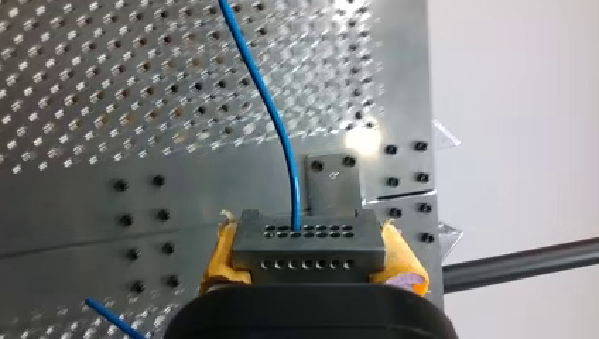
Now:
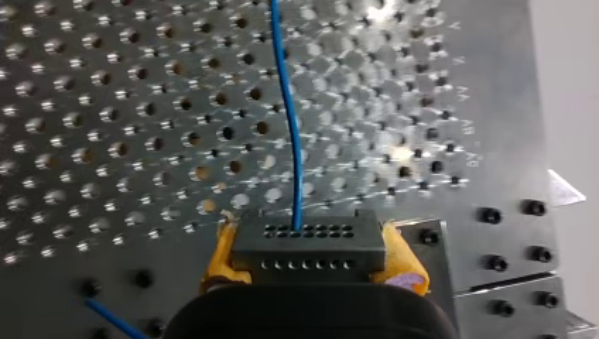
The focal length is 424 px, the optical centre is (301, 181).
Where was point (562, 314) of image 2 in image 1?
[434, 218]
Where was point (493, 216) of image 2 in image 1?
[392, 150]
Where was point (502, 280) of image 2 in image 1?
[396, 194]
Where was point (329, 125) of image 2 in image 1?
[290, 83]
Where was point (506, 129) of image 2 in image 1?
[405, 93]
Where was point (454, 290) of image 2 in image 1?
[362, 197]
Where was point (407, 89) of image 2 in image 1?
[343, 61]
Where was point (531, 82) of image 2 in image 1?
[424, 63]
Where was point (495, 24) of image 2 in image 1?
[402, 23]
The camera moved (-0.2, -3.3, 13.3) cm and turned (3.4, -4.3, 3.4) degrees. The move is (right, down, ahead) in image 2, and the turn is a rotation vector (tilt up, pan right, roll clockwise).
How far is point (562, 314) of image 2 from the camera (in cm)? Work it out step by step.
In image 1: (434, 218)
Lens distortion: small
Without the rotation = (434, 218) rotated by (-3.4, 4.3, -3.4) degrees = (474, 236)
Shift in x = 474 − 562 = -88 px
Pixels from centre = 474 − 301 = 173 px
Depth = (focal length × move right − pixels from centre × move ahead) / shift = (424 × (-0.2) − 173 × 13.3) / (-88) = (-84.8 − 2300.9) / (-88) = -2385.7 / (-88) = 27.1 cm
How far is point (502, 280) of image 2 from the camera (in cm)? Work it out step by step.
In image 1: (396, 194)
Lens distortion: small
Without the rotation = (396, 194) rotated by (-3.4, 4.3, -3.4) degrees = (432, 213)
Shift in x = 432 − 502 = -70 px
Pixels from centre = 432 − 301 = 131 px
Depth = (focal length × move right − pixels from centre × move ahead) / shift = (424 × (-0.2) − 131 × 13.3) / (-70) = (-84.8 − 1742.3) / (-70) = -1827.1 / (-70) = 26.1 cm
